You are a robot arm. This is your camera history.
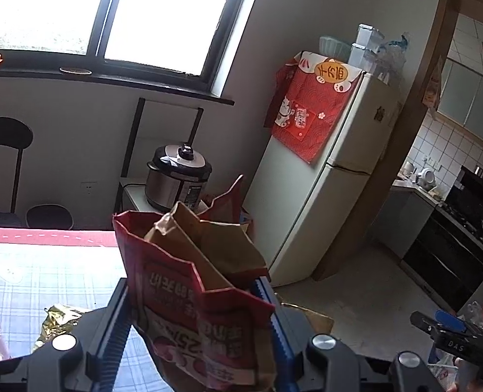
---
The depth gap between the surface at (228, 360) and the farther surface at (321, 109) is 4.6 feet.
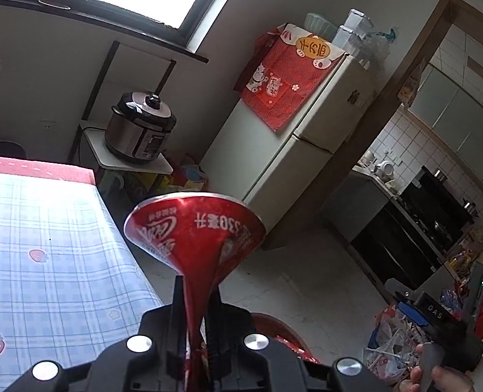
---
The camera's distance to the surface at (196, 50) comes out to 4.8 feet.
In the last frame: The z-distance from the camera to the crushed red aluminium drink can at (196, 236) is 0.3 feet.
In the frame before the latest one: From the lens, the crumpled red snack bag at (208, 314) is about 0.3 feet away.
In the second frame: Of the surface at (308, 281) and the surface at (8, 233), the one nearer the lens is the surface at (8, 233).
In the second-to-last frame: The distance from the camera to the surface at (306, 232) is 5.4 feet.
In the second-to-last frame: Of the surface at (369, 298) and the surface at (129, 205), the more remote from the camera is the surface at (369, 298).
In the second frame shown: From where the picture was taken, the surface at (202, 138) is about 6.4 feet away.
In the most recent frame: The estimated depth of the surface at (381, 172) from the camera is 10.6 feet.
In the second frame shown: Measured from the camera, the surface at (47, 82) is 3.5 feet away.
